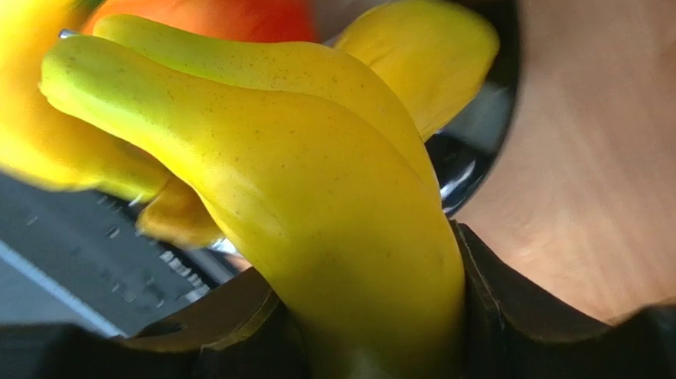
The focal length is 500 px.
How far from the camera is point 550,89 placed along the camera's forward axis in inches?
7.53

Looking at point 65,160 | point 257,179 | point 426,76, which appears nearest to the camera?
point 257,179

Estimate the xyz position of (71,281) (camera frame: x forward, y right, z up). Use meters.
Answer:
(0.381, -0.194, -0.067)

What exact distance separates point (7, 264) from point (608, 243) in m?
0.411

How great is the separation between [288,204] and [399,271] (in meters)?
0.023

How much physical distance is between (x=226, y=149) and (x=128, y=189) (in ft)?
0.492

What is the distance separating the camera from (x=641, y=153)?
19.8 centimetres

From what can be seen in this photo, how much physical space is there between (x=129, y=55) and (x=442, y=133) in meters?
0.125

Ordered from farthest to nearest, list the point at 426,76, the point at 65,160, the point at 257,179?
1. the point at 65,160
2. the point at 426,76
3. the point at 257,179

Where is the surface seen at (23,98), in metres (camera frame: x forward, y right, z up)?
(0.169, -0.103, 0.030)

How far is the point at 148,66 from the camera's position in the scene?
3.44 inches

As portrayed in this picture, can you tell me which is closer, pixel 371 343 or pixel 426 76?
pixel 371 343

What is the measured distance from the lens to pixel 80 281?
1.240 ft

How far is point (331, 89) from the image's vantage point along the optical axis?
0.312 feet

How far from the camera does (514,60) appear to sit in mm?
161

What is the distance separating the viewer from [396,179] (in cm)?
8.8

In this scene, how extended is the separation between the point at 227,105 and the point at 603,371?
6.7 cm

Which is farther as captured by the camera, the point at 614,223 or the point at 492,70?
the point at 614,223

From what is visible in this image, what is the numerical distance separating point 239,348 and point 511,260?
221mm

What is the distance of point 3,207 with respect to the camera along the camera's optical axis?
342 mm

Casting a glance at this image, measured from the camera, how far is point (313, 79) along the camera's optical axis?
9.5cm

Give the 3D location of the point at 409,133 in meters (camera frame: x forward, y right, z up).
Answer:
(0.100, 0.015, 0.011)

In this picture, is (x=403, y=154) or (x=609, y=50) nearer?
(x=403, y=154)
